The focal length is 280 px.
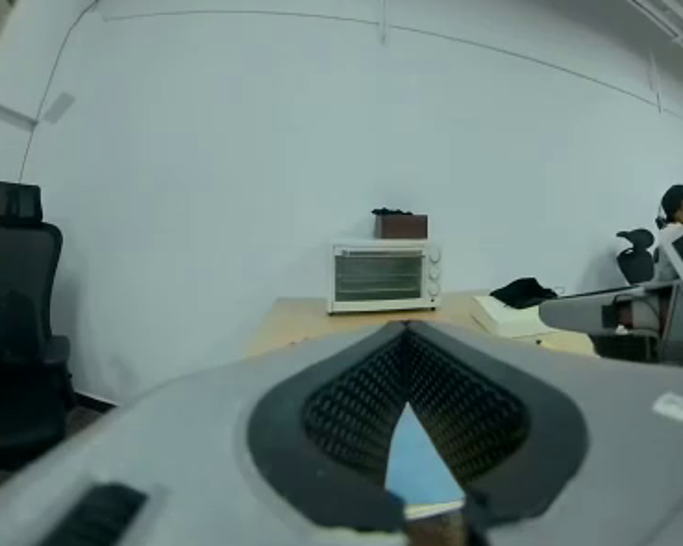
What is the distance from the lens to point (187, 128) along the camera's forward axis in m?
1.111

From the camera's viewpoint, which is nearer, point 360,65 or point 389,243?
point 389,243

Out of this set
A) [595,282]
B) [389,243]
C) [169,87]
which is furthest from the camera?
[595,282]

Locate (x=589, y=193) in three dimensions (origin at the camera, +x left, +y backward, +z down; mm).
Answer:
(-1497, -1244, -395)

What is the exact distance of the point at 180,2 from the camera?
972 millimetres

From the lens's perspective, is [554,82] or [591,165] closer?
[554,82]

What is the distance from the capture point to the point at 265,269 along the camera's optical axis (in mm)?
1239

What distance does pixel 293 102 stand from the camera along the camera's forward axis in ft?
3.632

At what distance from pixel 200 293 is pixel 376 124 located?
109.3 centimetres

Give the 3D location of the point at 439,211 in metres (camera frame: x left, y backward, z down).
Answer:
(-0.453, -1.223, -0.272)

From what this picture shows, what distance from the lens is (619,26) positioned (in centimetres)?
99.4

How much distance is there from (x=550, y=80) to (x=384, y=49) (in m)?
1.080

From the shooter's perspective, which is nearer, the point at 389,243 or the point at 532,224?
the point at 389,243

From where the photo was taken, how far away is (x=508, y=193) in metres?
1.221

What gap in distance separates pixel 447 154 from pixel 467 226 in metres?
0.369

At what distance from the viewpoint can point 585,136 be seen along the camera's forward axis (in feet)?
3.855

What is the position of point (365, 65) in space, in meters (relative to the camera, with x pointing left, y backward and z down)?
(-0.080, -1.079, -0.969)

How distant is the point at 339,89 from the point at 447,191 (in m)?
0.707

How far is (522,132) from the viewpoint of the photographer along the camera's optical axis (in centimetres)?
116.1

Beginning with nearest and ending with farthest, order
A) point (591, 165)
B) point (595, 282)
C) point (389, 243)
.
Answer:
point (389, 243)
point (591, 165)
point (595, 282)

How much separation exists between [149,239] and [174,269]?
0.591ft

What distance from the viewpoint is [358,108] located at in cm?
112.0

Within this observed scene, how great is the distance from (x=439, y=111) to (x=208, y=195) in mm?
1149
